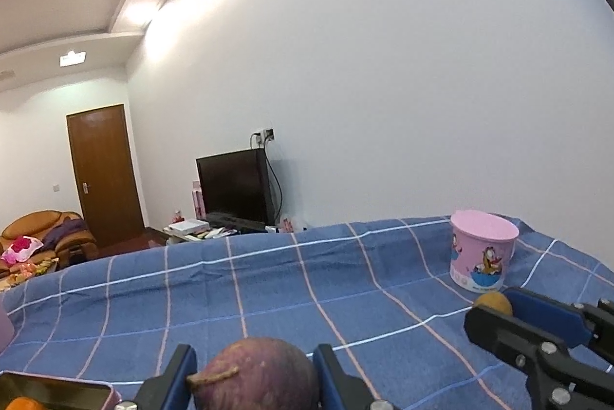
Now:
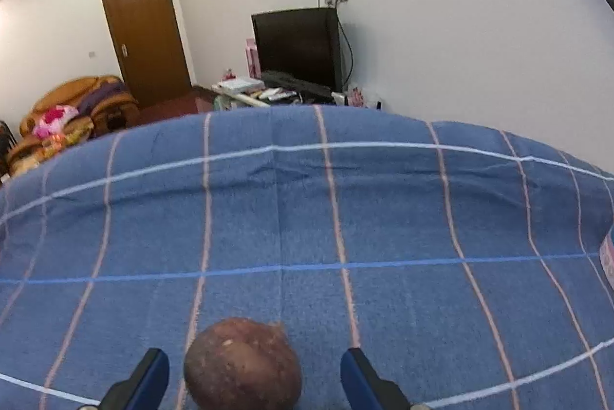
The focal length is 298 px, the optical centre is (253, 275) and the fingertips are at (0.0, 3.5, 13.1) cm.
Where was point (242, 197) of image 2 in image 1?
[186, 290]
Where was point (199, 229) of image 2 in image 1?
[164, 309]
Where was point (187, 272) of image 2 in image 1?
[158, 328]
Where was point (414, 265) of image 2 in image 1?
[282, 310]
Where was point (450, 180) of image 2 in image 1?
[306, 262]
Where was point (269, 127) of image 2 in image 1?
[200, 251]
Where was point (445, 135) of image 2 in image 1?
[303, 238]
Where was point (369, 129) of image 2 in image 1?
[256, 244]
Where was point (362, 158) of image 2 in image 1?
[252, 261]
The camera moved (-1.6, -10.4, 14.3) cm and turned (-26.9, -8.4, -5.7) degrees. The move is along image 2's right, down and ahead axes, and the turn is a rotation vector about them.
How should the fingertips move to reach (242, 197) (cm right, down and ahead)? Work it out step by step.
In image 1: (186, 290)
Lens distortion: small
Corrected for the turn = (186, 290) rotated by (26.9, 8.4, 5.7) degrees = (233, 138)
Parallax in y = 138 - 197 = -59 px
Pixels from centre = 138 - 275 = -137 px
Depth = (focal length × move down - pixels from centre × move ahead) / parallax = (298 × (-10.4) - (-137) × 14.3) / (-59) = (-3099.2 - (-1959.1)) / (-59) = -1140.1 / (-59) = 19.3 cm
Right of the camera = (x - centre x) × depth / focal length = (242 - 253) × 19.3 / 298 = -0.7 cm
Down from the camera = (y - centre y) × depth / focal length = (197 - 275) × 19.3 / 298 = -5.1 cm
From the fingertips = (right, down, depth) - fingertips = (-0.7, -5.1, 19.3) - (0.0, 3.5, 13.1) = (-0.7, -8.6, 6.2) cm
Between the fingers? no
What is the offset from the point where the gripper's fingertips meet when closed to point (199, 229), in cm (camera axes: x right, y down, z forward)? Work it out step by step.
In image 1: (164, 309)
Lens distortion: small
Corrected for the turn = (164, 309) rotated by (26.9, 8.4, 5.7) degrees = (211, 158)
Parallax in y = 158 - 229 = -71 px
Pixels from centre = 158 - 275 = -117 px
Depth = (focal length × move down - pixels from centre × move ahead) / parallax = (298 × (-10.4) - (-117) × 14.3) / (-71) = (-3099.2 - (-1673.1)) / (-71) = -1426.1 / (-71) = 20.1 cm
Right of the camera = (x - centre x) × depth / focal length = (199 - 253) × 20.1 / 298 = -3.6 cm
Down from the camera = (y - centre y) × depth / focal length = (229 - 275) × 20.1 / 298 = -3.1 cm
From the fingertips = (right, down, depth) - fingertips = (-3.6, -3.1, 20.1) - (0.0, 3.5, 13.1) = (-3.6, -6.6, 7.0) cm
Between the fingers? no
